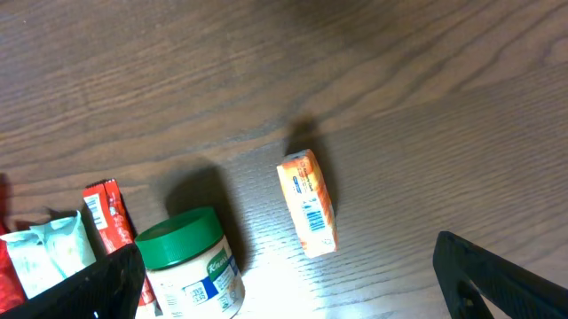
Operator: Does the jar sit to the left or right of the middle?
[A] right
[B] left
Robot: [B]
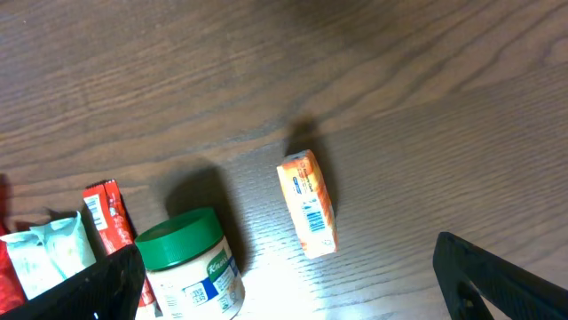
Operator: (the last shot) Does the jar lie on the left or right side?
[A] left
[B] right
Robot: [A]
